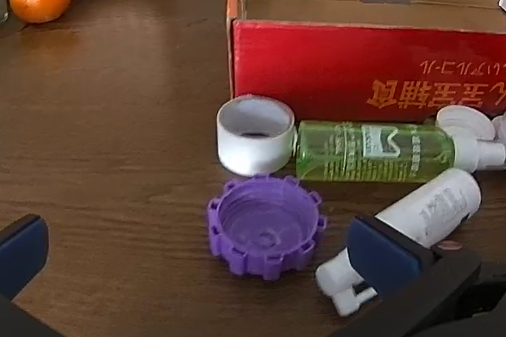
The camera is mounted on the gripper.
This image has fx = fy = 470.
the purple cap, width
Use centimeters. 5.2 centimeters
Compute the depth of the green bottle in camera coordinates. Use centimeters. 23.2 centimeters
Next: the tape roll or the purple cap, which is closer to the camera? the purple cap
